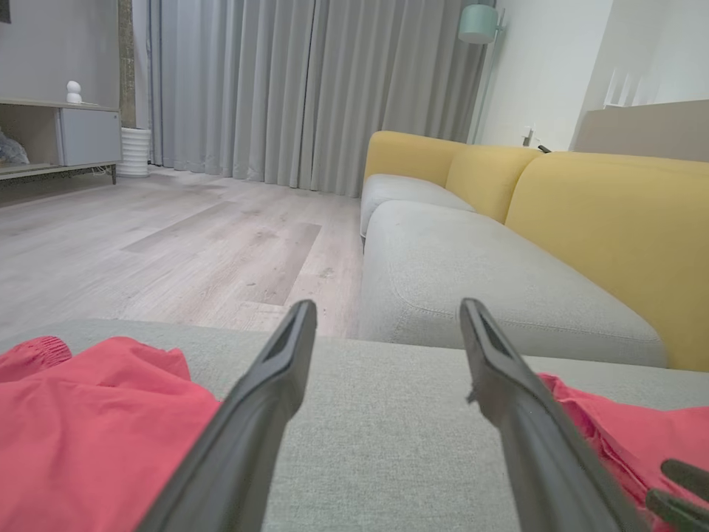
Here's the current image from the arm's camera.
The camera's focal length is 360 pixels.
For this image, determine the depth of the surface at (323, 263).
1.713 m

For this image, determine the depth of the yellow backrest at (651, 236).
0.757 m

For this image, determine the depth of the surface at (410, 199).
1.681 m

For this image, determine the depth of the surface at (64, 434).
0.201 m

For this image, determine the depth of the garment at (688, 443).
0.225 m

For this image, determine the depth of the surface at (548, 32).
2.071 m

